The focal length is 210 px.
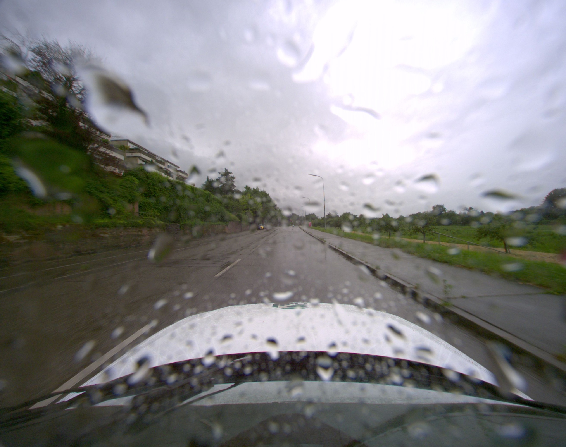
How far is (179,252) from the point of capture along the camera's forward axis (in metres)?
11.5

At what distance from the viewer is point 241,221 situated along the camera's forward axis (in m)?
43.1

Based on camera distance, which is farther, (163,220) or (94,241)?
(163,220)

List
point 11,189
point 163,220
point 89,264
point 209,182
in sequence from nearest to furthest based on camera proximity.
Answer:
point 89,264, point 11,189, point 163,220, point 209,182

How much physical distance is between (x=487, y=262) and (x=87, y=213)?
16.7 m

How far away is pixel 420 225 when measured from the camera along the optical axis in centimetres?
3069

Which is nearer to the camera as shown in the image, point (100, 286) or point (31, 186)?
point (100, 286)

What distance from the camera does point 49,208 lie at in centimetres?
940

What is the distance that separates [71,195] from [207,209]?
15463mm

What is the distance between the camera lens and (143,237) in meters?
13.8

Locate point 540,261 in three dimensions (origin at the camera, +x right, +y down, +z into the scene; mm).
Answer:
(5753, 880, 4795)

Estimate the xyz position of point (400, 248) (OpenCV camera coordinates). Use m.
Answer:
(5.33, 1.22, 9.93)

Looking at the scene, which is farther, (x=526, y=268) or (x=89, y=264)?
(x=89, y=264)

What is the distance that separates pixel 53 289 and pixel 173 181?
55.0 feet

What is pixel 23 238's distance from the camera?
7610 mm

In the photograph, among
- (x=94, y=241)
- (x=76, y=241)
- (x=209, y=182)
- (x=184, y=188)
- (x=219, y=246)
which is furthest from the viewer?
(x=209, y=182)

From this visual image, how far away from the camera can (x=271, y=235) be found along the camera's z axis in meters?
27.3

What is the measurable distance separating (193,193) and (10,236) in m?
17.0

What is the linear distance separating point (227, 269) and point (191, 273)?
1091 millimetres

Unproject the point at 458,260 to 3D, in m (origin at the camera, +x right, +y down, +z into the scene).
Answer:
(5.10, 1.11, 6.32)

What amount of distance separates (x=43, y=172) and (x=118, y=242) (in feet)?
14.1

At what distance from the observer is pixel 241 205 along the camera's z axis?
64663mm

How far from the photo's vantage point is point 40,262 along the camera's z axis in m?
7.96
